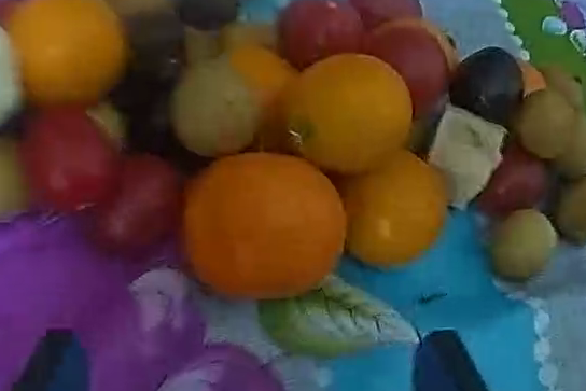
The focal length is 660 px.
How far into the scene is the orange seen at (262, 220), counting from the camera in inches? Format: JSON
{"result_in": 6.5}
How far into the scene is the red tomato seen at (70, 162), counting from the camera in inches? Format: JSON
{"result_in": 6.3}
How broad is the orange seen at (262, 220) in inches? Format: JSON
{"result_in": 1.7}
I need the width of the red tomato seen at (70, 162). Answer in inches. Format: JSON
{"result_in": 0.9}
